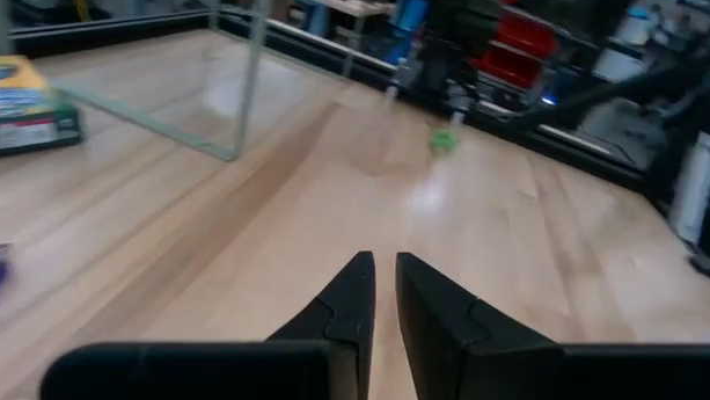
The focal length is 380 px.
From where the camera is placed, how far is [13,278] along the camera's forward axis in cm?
17.7

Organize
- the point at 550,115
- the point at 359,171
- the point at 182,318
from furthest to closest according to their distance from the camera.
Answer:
the point at 550,115, the point at 359,171, the point at 182,318

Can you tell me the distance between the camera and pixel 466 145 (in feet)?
1.673

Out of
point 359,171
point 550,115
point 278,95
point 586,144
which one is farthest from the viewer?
point 586,144

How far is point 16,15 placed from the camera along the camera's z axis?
2174 mm

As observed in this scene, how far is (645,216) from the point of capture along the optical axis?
0.497 m

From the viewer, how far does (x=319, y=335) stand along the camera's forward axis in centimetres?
6.1

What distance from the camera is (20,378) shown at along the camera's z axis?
0.477ft

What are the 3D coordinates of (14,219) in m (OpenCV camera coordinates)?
(-0.188, 0.011, 0.203)

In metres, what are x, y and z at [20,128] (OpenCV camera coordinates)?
(-0.214, -0.046, 0.237)

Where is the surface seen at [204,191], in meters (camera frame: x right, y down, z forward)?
(-0.109, -0.006, 0.271)

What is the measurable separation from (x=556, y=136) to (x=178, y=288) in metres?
0.600

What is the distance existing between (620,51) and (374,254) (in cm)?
375.2

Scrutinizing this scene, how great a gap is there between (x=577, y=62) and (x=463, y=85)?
11.155 feet

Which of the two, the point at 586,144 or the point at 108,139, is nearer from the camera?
the point at 108,139

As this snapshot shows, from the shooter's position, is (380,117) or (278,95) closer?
(278,95)

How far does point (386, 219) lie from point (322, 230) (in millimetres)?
62

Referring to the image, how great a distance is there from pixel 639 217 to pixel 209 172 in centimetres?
52.6

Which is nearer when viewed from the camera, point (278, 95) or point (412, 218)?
point (412, 218)

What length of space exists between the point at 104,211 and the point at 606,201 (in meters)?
0.557

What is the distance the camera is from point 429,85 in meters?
0.568

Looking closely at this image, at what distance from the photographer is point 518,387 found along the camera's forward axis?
42mm

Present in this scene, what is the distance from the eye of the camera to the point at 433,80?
0.564 meters
